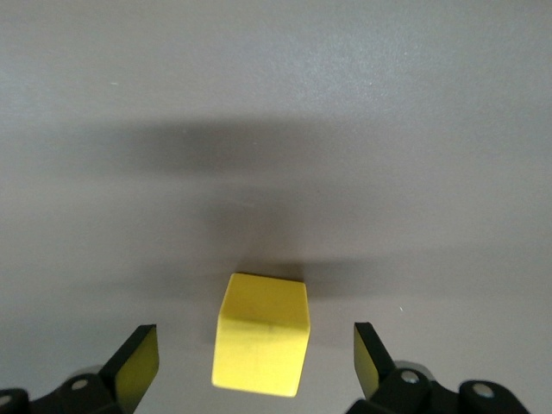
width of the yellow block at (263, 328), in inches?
1.9 in

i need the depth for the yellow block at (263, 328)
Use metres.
0.178 m

